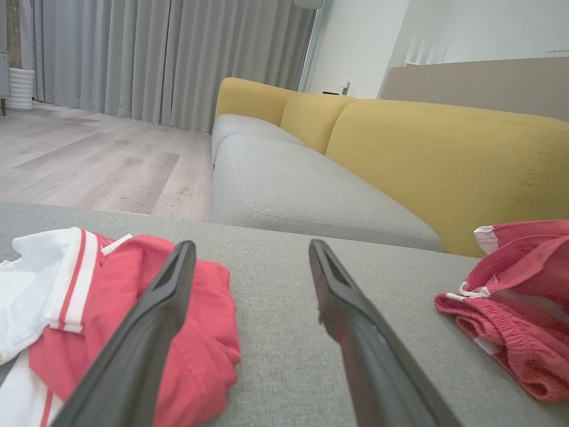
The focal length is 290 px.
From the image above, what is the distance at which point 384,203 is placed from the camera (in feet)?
2.903

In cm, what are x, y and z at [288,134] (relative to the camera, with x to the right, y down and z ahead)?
(2.8, -57.9, 217.4)

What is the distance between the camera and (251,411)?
0.587 ft

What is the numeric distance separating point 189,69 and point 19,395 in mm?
3636

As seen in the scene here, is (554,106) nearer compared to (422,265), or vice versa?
(422,265)

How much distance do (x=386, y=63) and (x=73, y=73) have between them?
314.6cm

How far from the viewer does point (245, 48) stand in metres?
3.268

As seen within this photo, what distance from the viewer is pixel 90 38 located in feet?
9.366

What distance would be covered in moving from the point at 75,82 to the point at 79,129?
1181 mm

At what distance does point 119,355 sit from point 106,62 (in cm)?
386.0

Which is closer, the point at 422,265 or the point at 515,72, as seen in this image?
the point at 422,265

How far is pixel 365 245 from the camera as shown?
0.503 m

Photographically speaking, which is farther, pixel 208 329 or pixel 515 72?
pixel 515 72

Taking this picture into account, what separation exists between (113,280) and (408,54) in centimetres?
203.9

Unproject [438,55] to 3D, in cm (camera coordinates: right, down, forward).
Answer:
(89.4, -91.9, 180.5)

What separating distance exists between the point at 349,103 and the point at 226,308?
164.7cm

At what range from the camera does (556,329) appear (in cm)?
27.8

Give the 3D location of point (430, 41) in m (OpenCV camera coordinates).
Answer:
(0.844, -1.005, 1.804)

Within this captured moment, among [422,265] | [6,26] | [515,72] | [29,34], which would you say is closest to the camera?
[422,265]

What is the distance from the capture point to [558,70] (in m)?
0.955

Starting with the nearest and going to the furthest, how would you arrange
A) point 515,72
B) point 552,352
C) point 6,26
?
point 552,352, point 515,72, point 6,26

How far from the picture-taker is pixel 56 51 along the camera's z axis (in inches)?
110.39

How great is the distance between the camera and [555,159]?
692 mm
